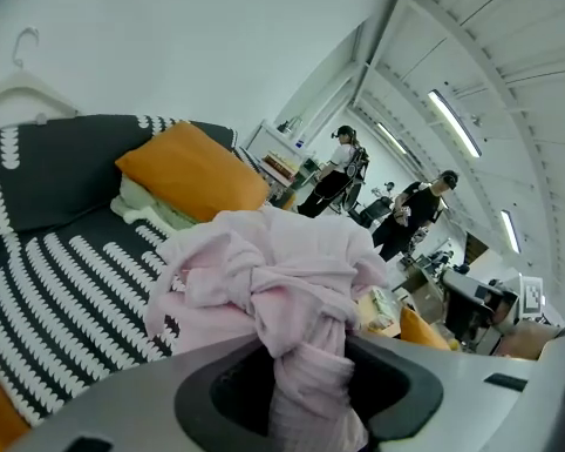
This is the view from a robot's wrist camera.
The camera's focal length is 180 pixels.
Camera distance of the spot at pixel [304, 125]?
306.6 cm

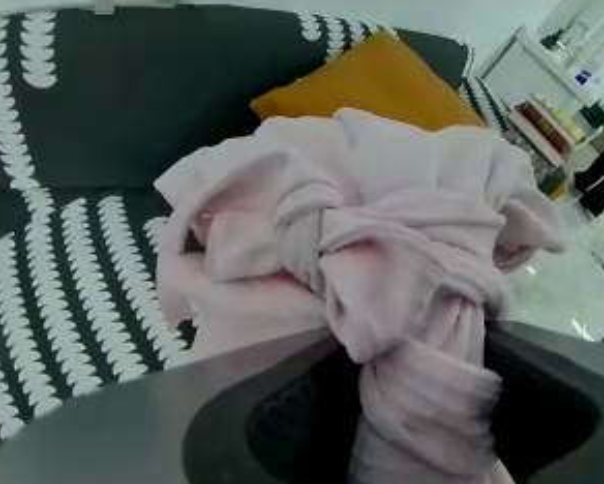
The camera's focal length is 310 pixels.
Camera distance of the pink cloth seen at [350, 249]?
10.2 cm

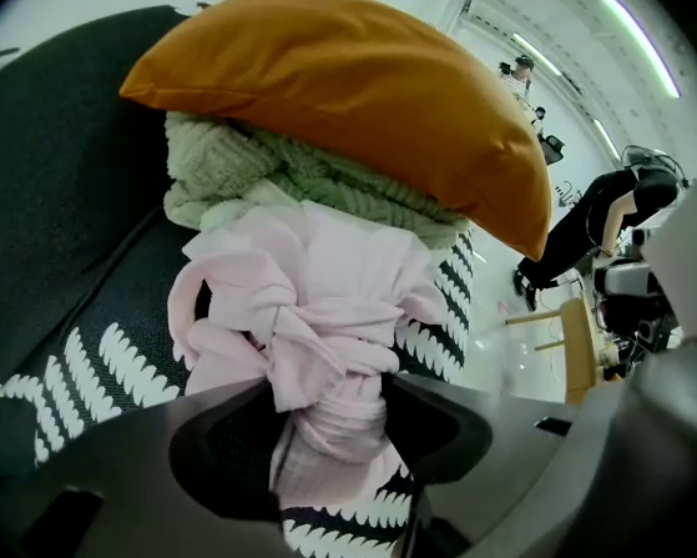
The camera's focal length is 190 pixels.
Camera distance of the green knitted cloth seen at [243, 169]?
17.0 cm

